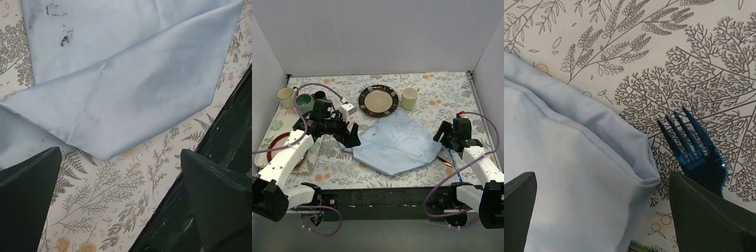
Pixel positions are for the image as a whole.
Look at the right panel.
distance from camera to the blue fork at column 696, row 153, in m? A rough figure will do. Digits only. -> 0.18
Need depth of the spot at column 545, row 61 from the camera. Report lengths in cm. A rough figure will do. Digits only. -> 19
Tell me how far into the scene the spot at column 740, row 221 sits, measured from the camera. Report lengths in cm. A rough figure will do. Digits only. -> 9
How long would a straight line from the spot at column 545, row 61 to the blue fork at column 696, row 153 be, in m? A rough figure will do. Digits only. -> 0.11
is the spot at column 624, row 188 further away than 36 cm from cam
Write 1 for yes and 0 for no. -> 0
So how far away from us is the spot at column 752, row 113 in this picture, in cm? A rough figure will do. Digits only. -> 17
